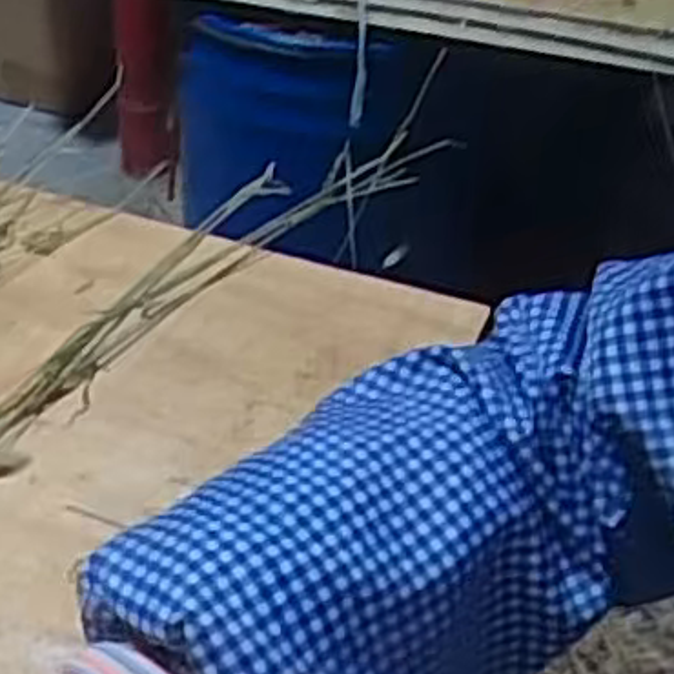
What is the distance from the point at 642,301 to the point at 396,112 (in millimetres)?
812

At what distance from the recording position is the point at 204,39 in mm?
1200

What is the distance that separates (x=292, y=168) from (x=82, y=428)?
678 mm

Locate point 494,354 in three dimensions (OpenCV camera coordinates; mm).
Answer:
(59, 6, 450)

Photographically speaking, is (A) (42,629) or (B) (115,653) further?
(A) (42,629)

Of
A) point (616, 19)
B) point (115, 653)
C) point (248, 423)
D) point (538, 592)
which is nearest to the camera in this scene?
point (115, 653)

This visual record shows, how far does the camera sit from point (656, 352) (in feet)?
1.330

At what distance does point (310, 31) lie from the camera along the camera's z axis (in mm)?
1160

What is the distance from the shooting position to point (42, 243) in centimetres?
69.3

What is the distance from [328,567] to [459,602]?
2.07 inches

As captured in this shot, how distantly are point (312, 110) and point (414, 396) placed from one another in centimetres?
77.7

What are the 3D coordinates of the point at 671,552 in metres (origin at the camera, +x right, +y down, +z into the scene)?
(0.133, 0.086, 0.488)

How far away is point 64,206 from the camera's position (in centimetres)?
71.9

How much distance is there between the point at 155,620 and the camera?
0.352 meters

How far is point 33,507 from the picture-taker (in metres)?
0.528

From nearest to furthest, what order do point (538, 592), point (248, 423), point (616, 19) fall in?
point (538, 592) < point (248, 423) < point (616, 19)

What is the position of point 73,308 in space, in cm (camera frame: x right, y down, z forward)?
(-14.3, -1.5, 64.3)

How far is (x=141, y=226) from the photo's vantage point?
71.5 cm

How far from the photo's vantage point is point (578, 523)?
1.409 feet

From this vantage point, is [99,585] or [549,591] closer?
[99,585]

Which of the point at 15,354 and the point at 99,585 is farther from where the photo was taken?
the point at 15,354

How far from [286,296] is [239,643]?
348mm

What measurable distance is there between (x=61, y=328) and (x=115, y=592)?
0.286m
